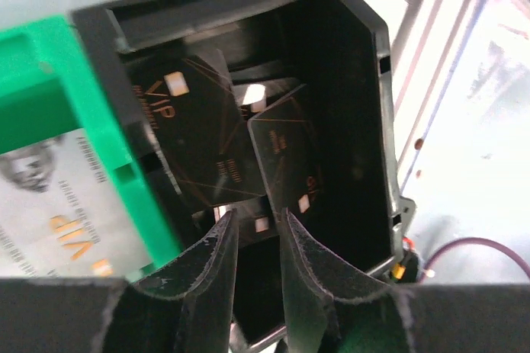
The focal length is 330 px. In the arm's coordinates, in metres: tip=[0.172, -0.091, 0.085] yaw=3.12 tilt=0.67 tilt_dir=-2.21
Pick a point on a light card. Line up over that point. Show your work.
Light card: at (35, 221)
Where the gripper would land: (223, 184)
Gap right in the image ≈ -0.095 m
Gap up in the image ≈ -0.004 m
Image right, in the arm's axes = (cos(yaw), sin(yaw)) = (cos(3.12), sin(3.12)) = (-1.000, 0.022)
Image up, in the arm's axes = (-sin(yaw), cos(yaw)) = (-0.022, -1.000)
Move = gap right * image right + gap up * image up = -0.095 * (-1.000, 0.022) + (-0.004) * (-0.022, -1.000) = (0.095, 0.002) m
New position = tip + move = (0.172, -0.091) + (0.095, 0.002) = (0.267, -0.089) m
Distance to move = sqrt(0.095^2 + 0.002^2) = 0.095 m
Already lined up (within 0.02 m)? 0.095 >= 0.02, so no
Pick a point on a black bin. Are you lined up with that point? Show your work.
Black bin: at (363, 114)
Where the gripper would land: (223, 184)
Gap right in the image ≈ 0.063 m
Gap up in the image ≈ 0.042 m
Image right, in the arm's axes = (cos(yaw), sin(yaw)) = (cos(3.12), sin(3.12)) = (-1.000, 0.022)
Image up, in the arm's axes = (-sin(yaw), cos(yaw)) = (-0.022, -1.000)
Move = gap right * image right + gap up * image up = 0.063 * (-1.000, 0.022) + 0.042 * (-0.022, -1.000) = (-0.064, -0.041) m
New position = tip + move = (0.172, -0.091) + (-0.064, -0.041) = (0.108, -0.132) m
Distance to move = sqrt((-0.064)^2 + (-0.041)^2) = 0.076 m
Lined up (within 0.02 m)? 0.076 >= 0.02, so no
